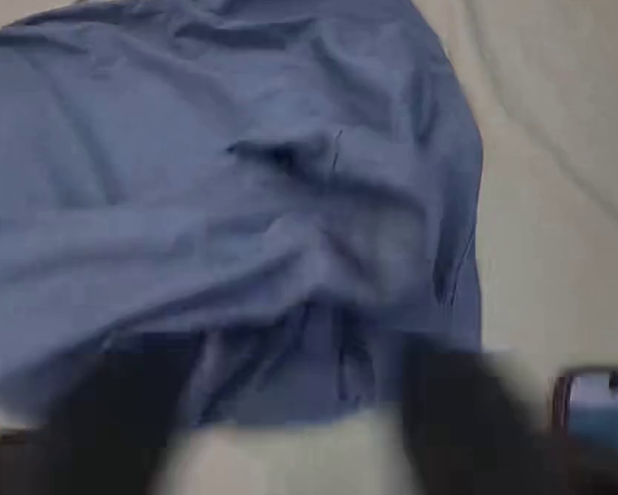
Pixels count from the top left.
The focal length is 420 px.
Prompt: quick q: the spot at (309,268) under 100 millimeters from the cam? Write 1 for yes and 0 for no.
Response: 0

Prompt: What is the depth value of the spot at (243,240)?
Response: 210 millimeters

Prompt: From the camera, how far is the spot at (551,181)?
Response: 230 millimeters

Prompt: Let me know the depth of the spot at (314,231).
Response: 206 millimeters

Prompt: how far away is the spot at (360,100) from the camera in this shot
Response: 245 millimeters

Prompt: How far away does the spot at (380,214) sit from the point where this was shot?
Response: 218 millimeters

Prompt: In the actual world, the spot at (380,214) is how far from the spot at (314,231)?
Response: 38 millimeters

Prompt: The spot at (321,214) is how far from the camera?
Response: 220 millimeters

